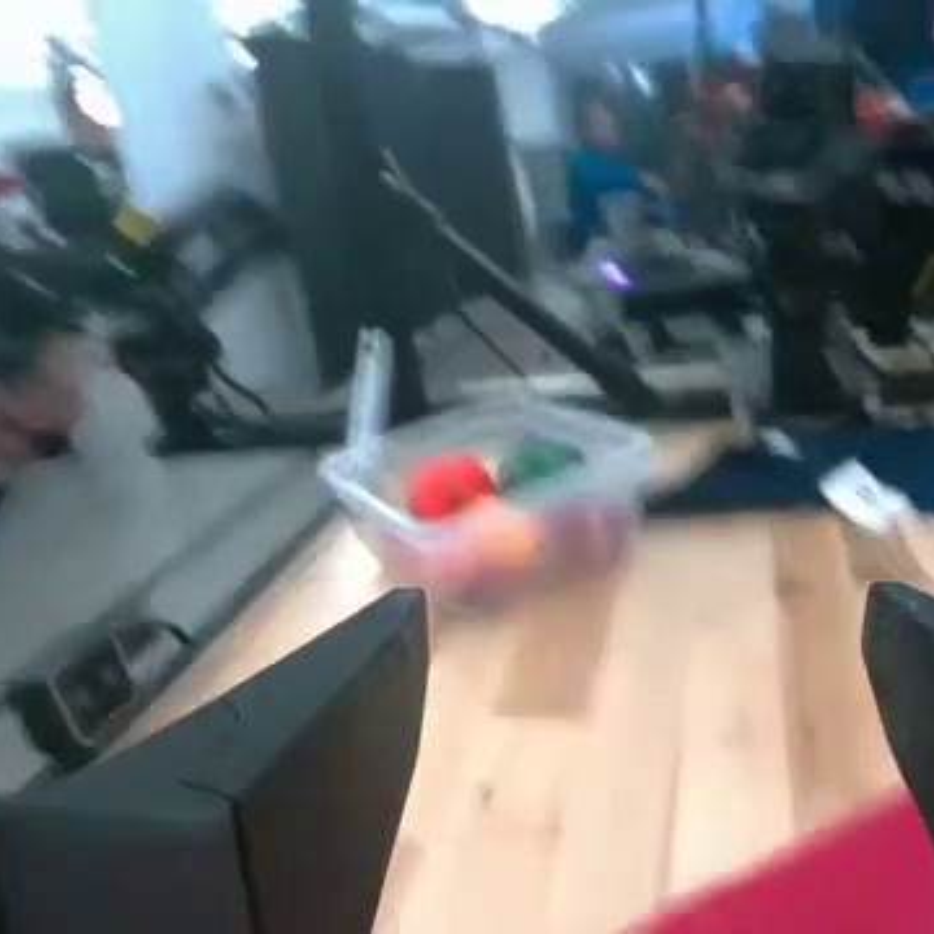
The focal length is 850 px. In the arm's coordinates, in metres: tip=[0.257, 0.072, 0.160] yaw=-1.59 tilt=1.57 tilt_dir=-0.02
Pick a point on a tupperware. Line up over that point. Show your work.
Tupperware: at (502, 509)
Going straight down, the gripper lands: below the picture
Gap right in the picture: about -0.056 m
Gap up in the picture: about 0.307 m
Picture right, in the arm's axes = (cos(yaw), sin(yaw)) = (cos(-1.59), sin(-1.59)) = (-0.019, -1.000)
Picture up, in the arm's axes = (-sin(yaw), cos(yaw)) = (1.000, -0.019)
Move = gap right * picture right + gap up * picture up = -0.056 * (-0.019, -1.000) + 0.307 * (1.000, -0.019) = (0.308, 0.050) m
Goal = tip + move = (0.257, 0.072) + (0.308, 0.050) = (0.565, 0.122) m
Distance to move = sqrt(0.308^2 + 0.050^2) = 0.312 m
Already lined up (within 0.02 m)? 0.312 >= 0.02, so no
